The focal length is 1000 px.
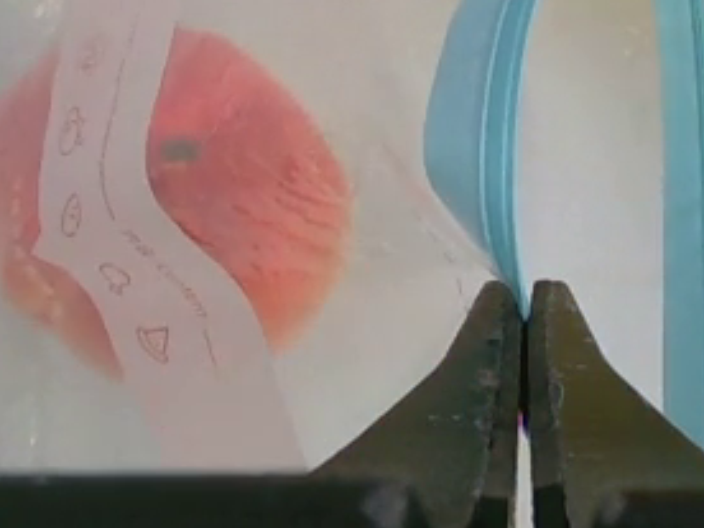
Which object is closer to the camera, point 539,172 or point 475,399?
point 475,399

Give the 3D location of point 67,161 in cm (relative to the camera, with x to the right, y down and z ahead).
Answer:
(-7.3, -2.8, 27.9)

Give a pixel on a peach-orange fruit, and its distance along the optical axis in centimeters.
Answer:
(256, 202), 29.1 centimeters

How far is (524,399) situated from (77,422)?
19.7cm

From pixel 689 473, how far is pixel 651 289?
0.266 m

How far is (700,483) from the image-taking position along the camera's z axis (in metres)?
0.077

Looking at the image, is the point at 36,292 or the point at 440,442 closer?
the point at 440,442

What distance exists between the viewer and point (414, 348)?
1.008 ft

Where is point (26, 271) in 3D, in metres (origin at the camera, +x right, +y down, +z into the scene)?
(-0.082, 0.001, 0.277)

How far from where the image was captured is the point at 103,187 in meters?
0.279

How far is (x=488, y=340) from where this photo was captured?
117mm

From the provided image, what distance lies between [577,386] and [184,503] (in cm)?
7.1

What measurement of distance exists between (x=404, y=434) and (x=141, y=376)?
0.198 metres

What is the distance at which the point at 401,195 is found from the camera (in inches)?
12.13

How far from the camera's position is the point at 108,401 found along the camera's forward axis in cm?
28.0

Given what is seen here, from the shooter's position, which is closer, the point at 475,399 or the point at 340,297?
the point at 475,399

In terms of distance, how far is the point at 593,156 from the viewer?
0.334 m

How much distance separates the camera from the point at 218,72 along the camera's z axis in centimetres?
29.2
